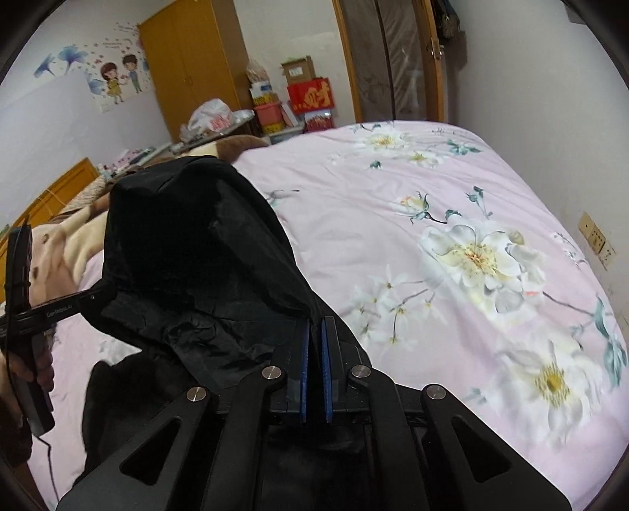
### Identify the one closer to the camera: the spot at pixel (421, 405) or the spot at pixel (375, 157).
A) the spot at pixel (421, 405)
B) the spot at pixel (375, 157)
A

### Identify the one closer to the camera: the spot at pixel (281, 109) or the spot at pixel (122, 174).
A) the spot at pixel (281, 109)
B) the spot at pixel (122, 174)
B

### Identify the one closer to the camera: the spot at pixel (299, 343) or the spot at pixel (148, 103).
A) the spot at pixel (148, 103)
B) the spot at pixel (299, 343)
B

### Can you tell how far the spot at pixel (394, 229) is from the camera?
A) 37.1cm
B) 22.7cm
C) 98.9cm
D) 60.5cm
A

